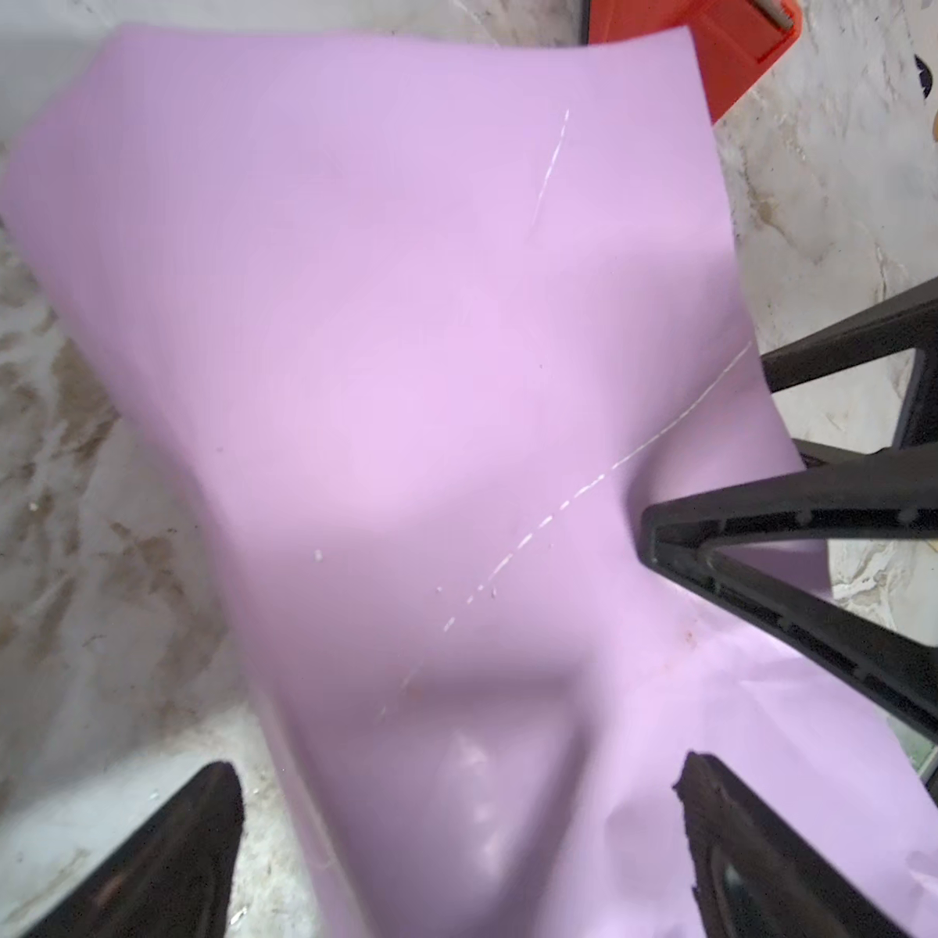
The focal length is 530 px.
**Question:** to point at the pink paper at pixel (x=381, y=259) how must the gripper move in left right and up down
Answer in millimetres. Answer in JSON. Use signs: + is right and up.
**Answer:** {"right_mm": -12, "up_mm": 82}

**Question:** From the tips of the fingers, how far forward along the approach axis is the pink paper in millimetres? Answer in JSON.
**Answer:** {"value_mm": 31}

